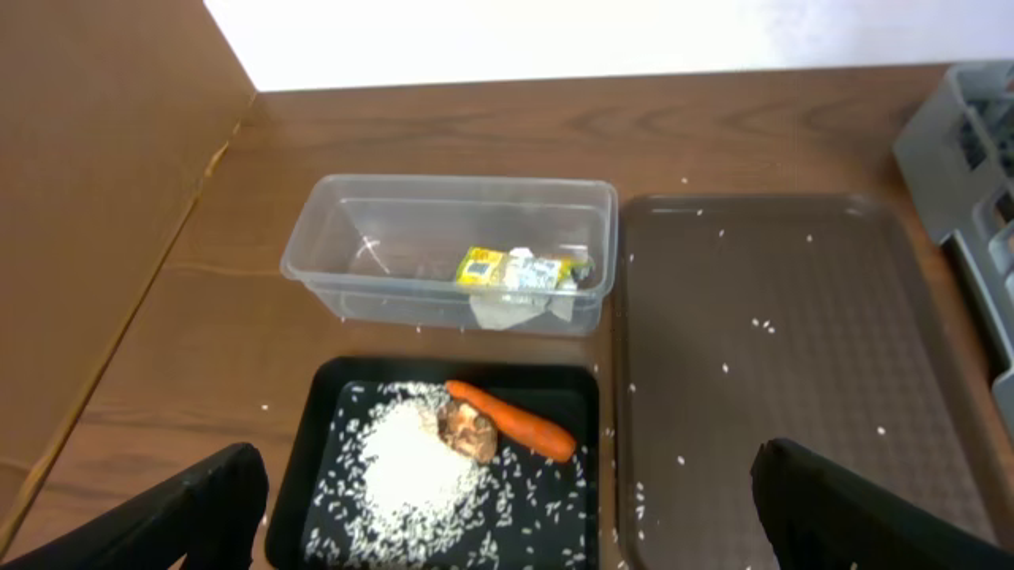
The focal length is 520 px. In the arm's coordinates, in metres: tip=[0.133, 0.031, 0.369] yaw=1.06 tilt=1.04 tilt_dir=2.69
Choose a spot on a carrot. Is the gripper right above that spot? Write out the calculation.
Carrot: pixel (523, 426)
Spot straight below the gripper: below the image
Offset right in the image ≈ -0.022 m
Offset up in the image ≈ 0.121 m
Image right, in the arm's axes = (cos(yaw), sin(yaw)) = (cos(1.06), sin(1.06)) = (0.489, 0.872)
Image up, in the arm's axes = (-sin(yaw), cos(yaw)) = (-0.872, 0.489)
Move = offset right × image right + offset up × image up = -0.022 × (0.489, 0.872) + 0.121 × (-0.872, 0.489) = (-0.116, 0.040) m
Goal = tip + move = (0.133, 0.031) + (-0.116, 0.040) = (0.017, 0.071) m
Distance to move = √((-0.116)² + 0.040²) = 0.123 m
Lined up (within 0.02 m)? 0.123 ≥ 0.02, so no
